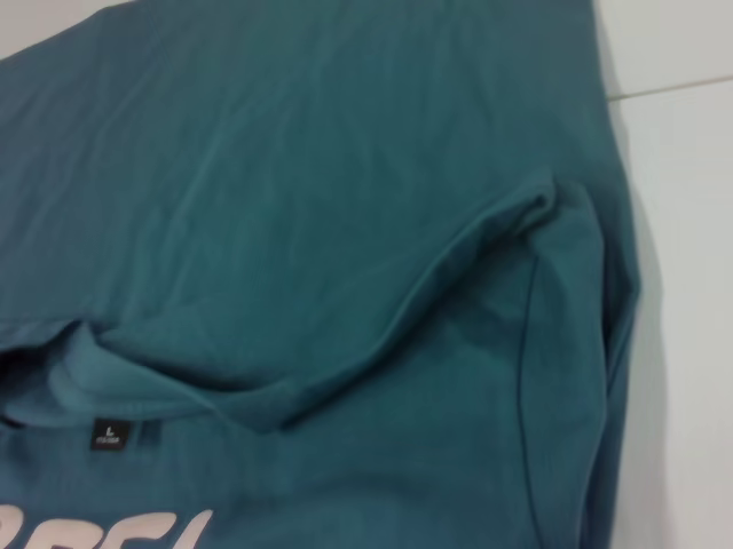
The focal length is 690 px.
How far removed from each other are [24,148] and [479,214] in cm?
35.4

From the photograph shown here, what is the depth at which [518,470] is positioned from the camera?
249 millimetres

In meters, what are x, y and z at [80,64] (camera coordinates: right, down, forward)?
(-0.218, -0.158, 0.522)

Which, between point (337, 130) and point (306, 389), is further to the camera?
point (337, 130)

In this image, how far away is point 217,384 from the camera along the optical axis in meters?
0.321

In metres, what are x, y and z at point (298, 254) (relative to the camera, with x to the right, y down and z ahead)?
(-0.038, -0.011, 0.344)

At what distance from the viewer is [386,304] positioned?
307 millimetres

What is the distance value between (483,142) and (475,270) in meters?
0.073

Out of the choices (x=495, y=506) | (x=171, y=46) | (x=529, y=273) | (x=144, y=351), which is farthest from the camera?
(x=171, y=46)

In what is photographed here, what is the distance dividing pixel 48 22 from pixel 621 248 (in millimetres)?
515

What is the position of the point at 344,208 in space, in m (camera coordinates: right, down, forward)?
(-0.015, -0.034, 0.347)

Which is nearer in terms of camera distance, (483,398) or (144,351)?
(483,398)

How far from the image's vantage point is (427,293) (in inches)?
11.32

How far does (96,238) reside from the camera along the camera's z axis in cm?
41.2

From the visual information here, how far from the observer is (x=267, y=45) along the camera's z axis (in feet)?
1.449

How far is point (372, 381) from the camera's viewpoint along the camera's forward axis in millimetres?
289

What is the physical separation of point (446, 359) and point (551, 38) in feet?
0.584

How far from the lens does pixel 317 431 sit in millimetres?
288

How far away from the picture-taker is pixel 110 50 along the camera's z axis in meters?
0.515

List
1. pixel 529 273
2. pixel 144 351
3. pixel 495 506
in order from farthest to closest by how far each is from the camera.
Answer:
pixel 144 351
pixel 529 273
pixel 495 506

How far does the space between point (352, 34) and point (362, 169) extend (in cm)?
10.6

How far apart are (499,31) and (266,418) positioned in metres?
0.231

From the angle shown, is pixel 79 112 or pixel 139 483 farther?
pixel 79 112
